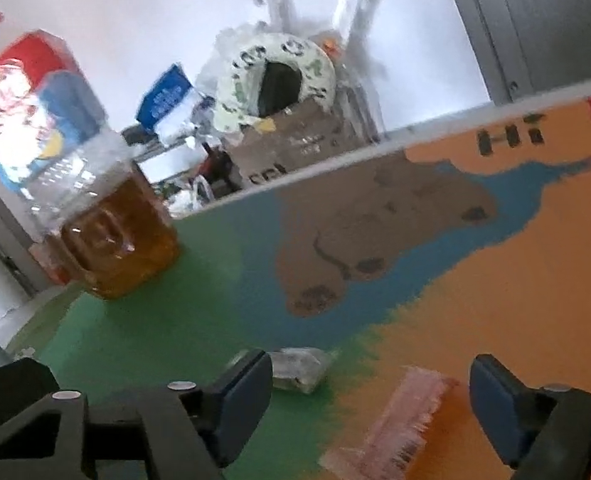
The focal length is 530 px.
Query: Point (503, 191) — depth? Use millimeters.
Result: 321 mm
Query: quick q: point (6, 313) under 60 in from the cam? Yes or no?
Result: no
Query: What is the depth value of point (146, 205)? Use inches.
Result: 17.8 in
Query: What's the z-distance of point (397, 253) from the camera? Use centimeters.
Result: 32.7 cm
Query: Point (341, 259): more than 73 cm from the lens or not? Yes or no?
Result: no
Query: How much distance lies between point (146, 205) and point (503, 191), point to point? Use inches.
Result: 11.6 in
